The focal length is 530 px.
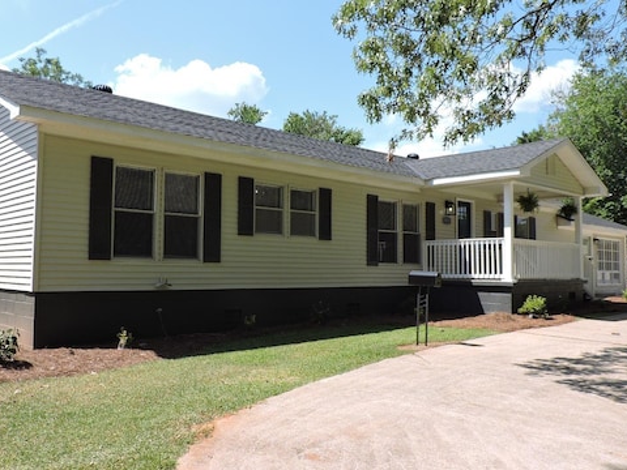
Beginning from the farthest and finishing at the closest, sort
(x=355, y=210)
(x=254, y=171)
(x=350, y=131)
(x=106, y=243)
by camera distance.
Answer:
(x=350, y=131) → (x=355, y=210) → (x=254, y=171) → (x=106, y=243)

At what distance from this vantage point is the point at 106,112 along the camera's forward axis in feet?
28.6

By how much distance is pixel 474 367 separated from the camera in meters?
7.19

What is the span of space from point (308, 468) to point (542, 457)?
1.75 metres

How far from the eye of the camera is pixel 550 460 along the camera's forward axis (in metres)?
3.97

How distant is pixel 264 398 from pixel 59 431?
1.95 metres

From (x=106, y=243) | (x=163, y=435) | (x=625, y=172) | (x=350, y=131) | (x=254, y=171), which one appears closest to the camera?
(x=163, y=435)

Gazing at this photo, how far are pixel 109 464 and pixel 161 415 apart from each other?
1.14 m

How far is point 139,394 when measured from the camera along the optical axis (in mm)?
5552

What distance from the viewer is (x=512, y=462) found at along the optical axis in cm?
389

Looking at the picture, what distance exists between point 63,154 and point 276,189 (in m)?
4.53

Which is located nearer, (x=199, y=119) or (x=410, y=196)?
(x=199, y=119)

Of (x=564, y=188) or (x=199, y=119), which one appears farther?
(x=564, y=188)

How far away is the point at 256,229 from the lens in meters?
11.1

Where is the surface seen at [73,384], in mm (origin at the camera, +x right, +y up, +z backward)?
(-2817, -1757, -6133)

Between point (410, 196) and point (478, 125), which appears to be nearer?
point (478, 125)

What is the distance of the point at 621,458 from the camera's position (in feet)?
13.3

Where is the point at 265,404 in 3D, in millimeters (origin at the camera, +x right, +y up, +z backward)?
(-474, -1673, -5256)

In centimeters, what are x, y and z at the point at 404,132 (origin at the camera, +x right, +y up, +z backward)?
(160, 181, -951)

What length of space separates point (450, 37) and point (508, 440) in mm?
5826

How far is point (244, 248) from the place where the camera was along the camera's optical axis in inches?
423

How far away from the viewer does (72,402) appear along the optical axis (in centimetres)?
529

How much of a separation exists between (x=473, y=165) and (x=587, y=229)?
29.2 ft
